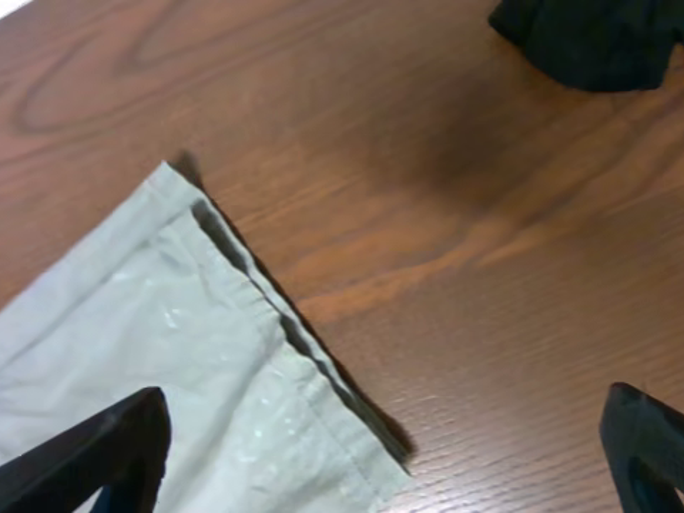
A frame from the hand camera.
Looking through the camera, the spot at pixel (291, 223) is about 306 mm away.
Looking through the camera, the spot at pixel (405, 103) is about 293 mm away.
Looking through the camera, the spot at pixel (472, 485) is about 246 mm away.
